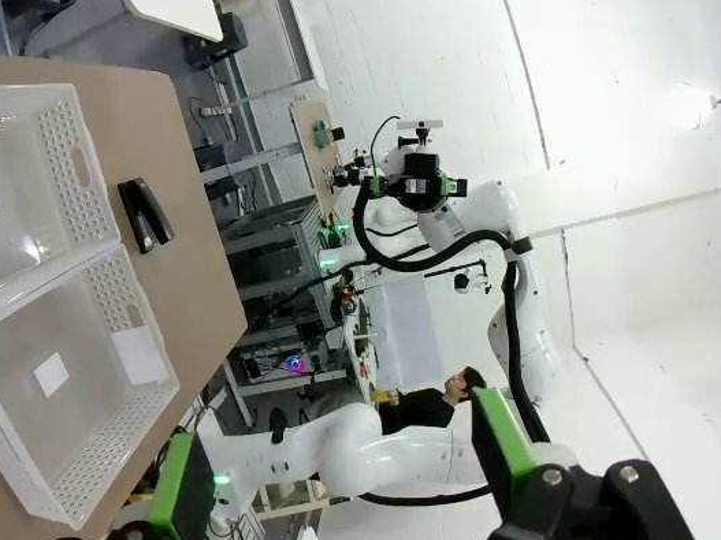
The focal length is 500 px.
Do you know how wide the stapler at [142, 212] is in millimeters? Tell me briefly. The width of the stapler at [142, 212] is 56 mm.
